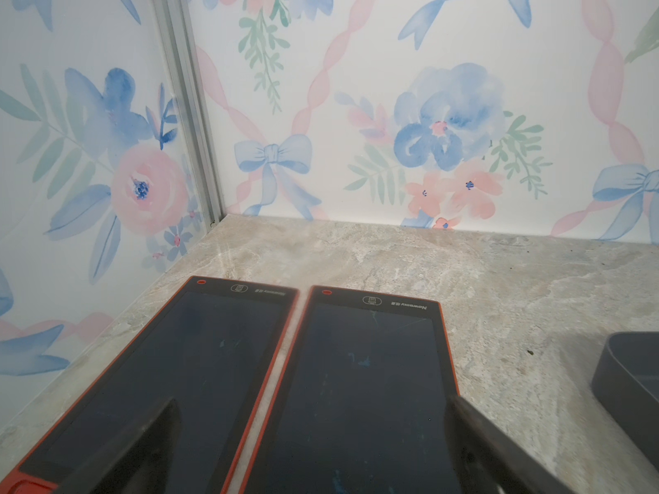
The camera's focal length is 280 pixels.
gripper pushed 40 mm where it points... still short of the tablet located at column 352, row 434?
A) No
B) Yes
B
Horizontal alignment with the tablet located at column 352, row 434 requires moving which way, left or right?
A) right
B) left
A
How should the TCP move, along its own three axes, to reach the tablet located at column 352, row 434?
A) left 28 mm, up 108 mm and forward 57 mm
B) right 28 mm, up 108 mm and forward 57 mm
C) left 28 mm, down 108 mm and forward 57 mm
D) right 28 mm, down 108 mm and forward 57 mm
D
